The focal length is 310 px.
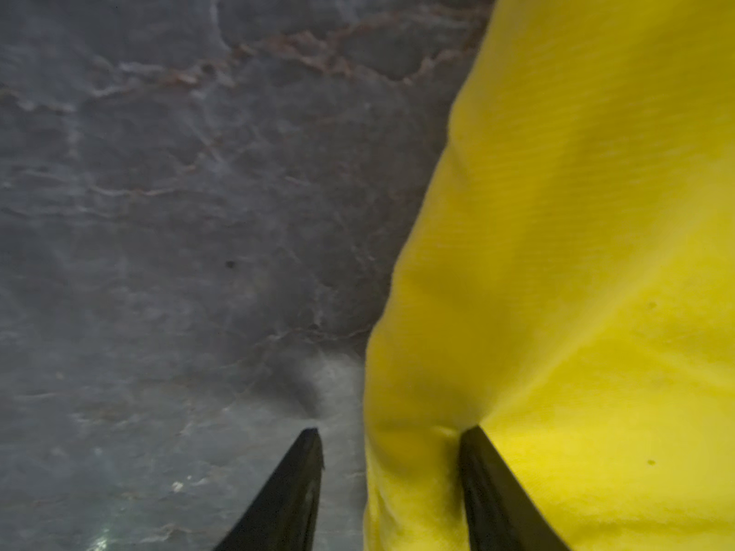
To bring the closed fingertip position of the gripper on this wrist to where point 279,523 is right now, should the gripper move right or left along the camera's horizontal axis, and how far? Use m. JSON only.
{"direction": "left", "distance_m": 0.023}

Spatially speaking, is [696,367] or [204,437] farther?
[204,437]

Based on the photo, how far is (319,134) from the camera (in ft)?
0.21

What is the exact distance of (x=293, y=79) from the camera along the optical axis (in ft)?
0.20

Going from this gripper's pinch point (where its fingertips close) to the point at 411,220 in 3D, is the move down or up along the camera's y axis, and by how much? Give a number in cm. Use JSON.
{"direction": "up", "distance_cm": 6.2}

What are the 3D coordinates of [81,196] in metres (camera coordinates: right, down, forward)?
(-0.062, -0.016, 0.070)

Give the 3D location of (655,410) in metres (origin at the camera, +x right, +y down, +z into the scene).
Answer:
(0.089, 0.039, 0.092)

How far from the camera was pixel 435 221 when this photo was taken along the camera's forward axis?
6.8cm

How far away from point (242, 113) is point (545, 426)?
11.6 centimetres

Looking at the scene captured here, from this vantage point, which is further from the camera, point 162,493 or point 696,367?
point 162,493

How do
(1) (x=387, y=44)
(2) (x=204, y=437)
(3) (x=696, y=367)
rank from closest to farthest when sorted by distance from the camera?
(1) (x=387, y=44)
(3) (x=696, y=367)
(2) (x=204, y=437)

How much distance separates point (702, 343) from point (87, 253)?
15.7cm

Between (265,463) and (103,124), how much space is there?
0.11 metres

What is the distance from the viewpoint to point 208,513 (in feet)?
0.42

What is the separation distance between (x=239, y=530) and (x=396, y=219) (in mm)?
68

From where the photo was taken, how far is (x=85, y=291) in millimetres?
81

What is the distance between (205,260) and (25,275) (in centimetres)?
4.3

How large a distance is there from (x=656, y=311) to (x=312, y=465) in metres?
0.10

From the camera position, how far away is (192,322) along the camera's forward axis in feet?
0.28

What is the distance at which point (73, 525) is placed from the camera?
0.13 metres

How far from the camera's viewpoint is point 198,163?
68 millimetres

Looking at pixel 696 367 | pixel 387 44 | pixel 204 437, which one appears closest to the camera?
pixel 387 44

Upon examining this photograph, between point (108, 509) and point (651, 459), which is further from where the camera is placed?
point (108, 509)

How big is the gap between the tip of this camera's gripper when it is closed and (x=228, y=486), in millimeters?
67

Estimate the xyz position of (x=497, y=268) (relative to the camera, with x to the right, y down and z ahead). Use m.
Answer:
(0.030, -0.001, 0.069)

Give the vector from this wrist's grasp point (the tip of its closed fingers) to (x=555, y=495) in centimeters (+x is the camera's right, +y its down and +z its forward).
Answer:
(6.4, 2.6, 1.5)

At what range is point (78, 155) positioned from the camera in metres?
0.07
